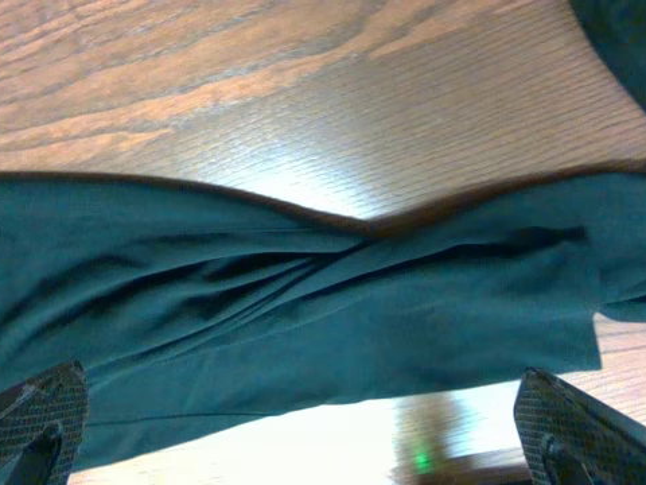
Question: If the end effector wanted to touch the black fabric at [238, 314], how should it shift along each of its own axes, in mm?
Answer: left by 48 millimeters; down by 115 millimeters; forward by 203 millimeters

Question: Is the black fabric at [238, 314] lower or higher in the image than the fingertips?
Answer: higher

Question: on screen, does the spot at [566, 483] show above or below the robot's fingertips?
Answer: below

